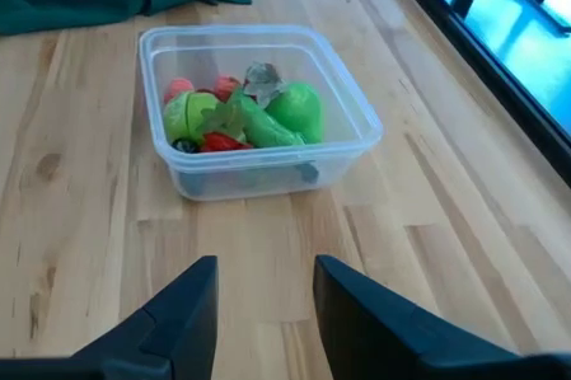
Measured across, the bright green rounded toy vegetable located at (294, 107) comes to forty-five millimetres.
The depth of the bright green rounded toy vegetable located at (294, 107) is three hundred forty-nine millimetres.
